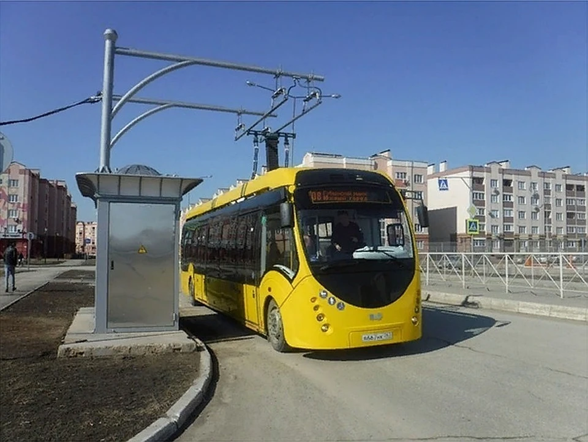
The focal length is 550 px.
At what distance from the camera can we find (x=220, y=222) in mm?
14109

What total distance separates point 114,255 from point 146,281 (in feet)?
2.49

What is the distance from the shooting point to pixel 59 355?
845 cm

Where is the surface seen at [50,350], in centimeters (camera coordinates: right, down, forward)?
(-402, 215, 903)

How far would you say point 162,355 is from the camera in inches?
344

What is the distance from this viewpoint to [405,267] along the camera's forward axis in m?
8.94

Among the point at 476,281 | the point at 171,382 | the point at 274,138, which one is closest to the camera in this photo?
the point at 171,382

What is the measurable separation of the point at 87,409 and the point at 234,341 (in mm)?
5129

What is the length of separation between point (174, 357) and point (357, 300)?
300 centimetres

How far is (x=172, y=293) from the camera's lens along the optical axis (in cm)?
1046

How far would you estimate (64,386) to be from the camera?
6.77 m

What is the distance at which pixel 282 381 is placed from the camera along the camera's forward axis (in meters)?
7.46

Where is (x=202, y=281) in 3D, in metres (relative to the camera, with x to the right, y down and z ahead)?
(-2.69, 1.76, 16.06)

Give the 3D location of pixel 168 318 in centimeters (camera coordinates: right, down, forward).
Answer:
(-239, 186, 1043)

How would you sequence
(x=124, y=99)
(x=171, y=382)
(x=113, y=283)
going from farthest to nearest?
(x=124, y=99) → (x=113, y=283) → (x=171, y=382)

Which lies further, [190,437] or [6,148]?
[6,148]

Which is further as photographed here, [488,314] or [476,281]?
[476,281]

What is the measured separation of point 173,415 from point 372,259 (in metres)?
4.30

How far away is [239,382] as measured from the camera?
742 cm

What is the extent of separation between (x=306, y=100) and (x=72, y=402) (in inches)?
388

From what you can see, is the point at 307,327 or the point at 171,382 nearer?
the point at 171,382

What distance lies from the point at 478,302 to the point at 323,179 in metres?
9.77

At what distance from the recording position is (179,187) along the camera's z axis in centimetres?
1037
